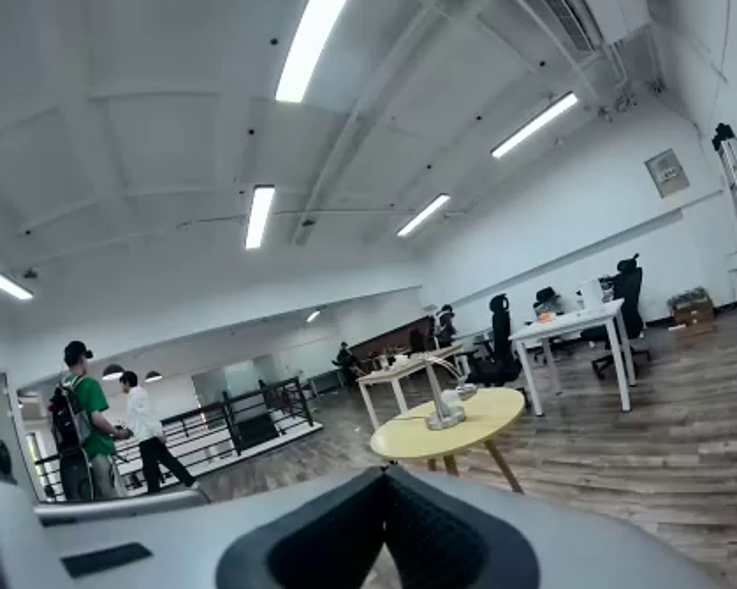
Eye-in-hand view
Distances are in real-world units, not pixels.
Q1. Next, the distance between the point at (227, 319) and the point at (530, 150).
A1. Straight line: 19.1 ft.

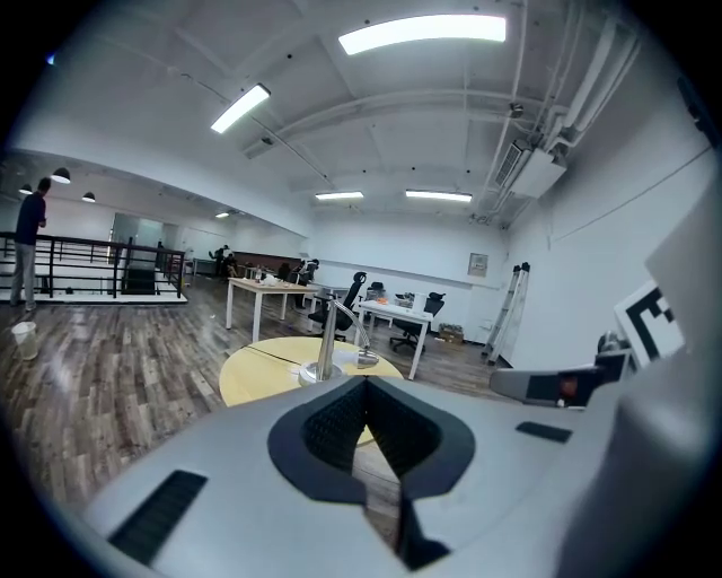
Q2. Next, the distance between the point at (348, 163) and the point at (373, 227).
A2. Straight line: 6.6 ft.

